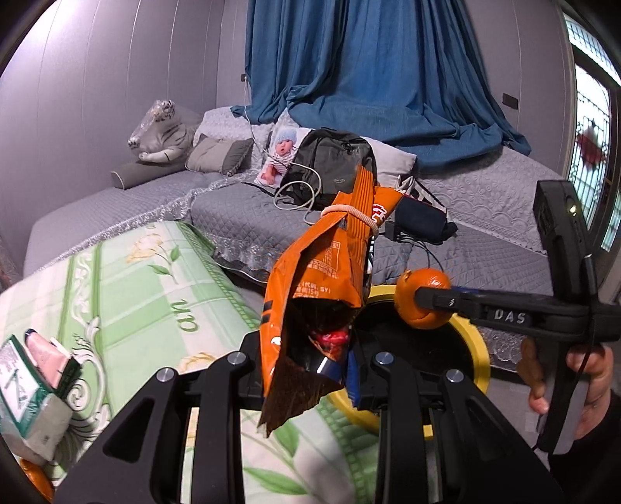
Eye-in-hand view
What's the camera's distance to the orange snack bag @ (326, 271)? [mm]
about 87 millimeters
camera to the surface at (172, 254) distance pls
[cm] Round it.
about 39 centimeters
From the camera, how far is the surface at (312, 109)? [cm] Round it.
about 126 centimeters
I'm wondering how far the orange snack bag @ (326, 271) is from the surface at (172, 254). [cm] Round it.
about 40 centimeters
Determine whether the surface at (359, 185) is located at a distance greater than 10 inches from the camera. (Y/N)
N
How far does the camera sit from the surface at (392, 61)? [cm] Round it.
about 106 centimeters
